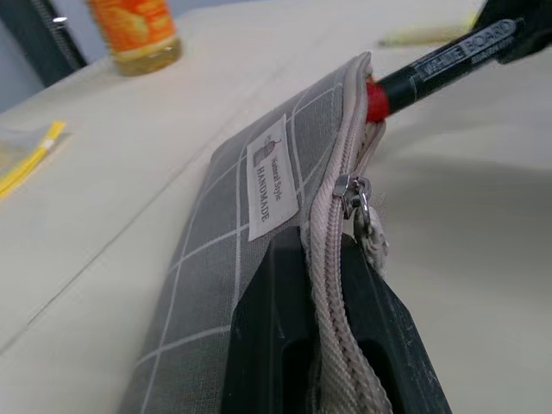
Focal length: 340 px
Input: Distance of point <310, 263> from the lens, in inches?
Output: 2.7 inches
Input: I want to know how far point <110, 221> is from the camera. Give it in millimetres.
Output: 234 millimetres
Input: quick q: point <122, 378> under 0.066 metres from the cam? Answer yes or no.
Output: no
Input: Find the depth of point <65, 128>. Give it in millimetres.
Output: 386 millimetres
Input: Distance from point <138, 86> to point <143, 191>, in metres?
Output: 0.247 metres
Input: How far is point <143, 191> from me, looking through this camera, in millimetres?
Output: 253 millimetres
